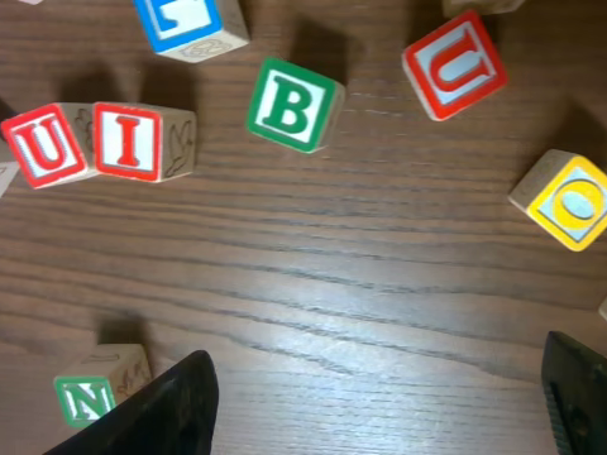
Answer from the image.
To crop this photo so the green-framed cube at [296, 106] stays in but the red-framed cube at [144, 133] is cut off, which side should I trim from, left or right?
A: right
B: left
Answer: B
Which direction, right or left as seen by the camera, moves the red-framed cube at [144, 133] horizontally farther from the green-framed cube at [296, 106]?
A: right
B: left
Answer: B
